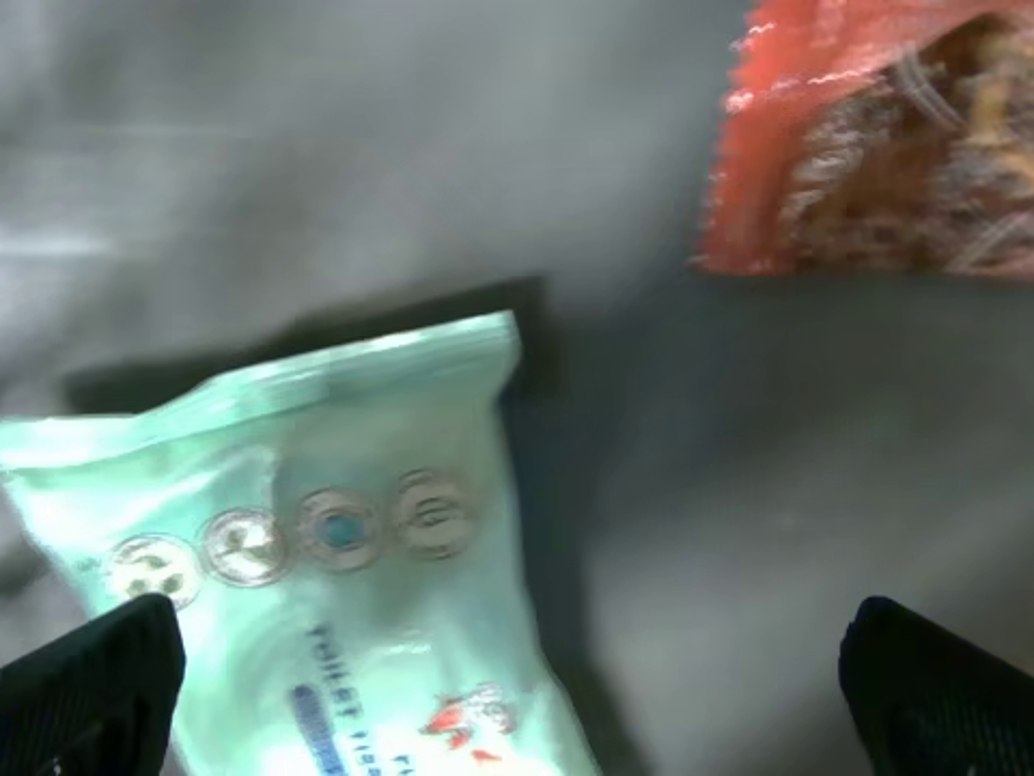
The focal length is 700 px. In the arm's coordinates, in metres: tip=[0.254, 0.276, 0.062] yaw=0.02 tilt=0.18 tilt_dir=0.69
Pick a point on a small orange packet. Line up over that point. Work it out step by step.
Small orange packet: pixel (959, 130)
Going straight down, the gripper lands at: (482, 548)
Offset right in the image ≈ 0.073 m
Offset up in the image ≈ 0.066 m
Image right, in the arm's axes = (cos(yaw), sin(yaw)) = (cos(0.02), sin(0.02)) = (1.000, 0.020)
Image up, in the arm's axes = (-sin(yaw), cos(yaw)) = (-0.020, 1.000)
Move = offset right · image right + offset up · image up = 0.073 · (1.000, 0.020) + 0.066 · (-0.020, 1.000) = (0.072, 0.067) m
Goal = tip + move = (0.254, 0.276) + (0.072, 0.067) = (0.326, 0.343) m
Length of the move = √(0.072² + 0.067²) = 0.098 m
Lined up already (within 0.02 m)? 0.098 ≥ 0.02, so no
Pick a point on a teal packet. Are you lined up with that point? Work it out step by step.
Teal packet: pixel (298, 499)
Going straight down, the gripper lands at: (482, 548)
Offset right in the image ≈ -0.029 m
Offset up in the image ≈ 0.011 m
Image right, in the arm's axes = (cos(yaw), sin(yaw)) = (cos(0.02), sin(0.02)) = (1.000, 0.020)
Image up, in the arm's axes = (-sin(yaw), cos(yaw)) = (-0.020, 1.000)
Move = offset right · image right + offset up · image up = -0.029 · (1.000, 0.020) + 0.011 · (-0.020, 1.000) = (-0.029, 0.010) m
Goal = tip + move = (0.254, 0.276) + (-0.029, 0.010) = (0.225, 0.286) m
Length of the move = √((-0.029)² + 0.010²) = 0.031 m
Lined up (within 0.02 m)? 0.031 ≥ 0.02, so no
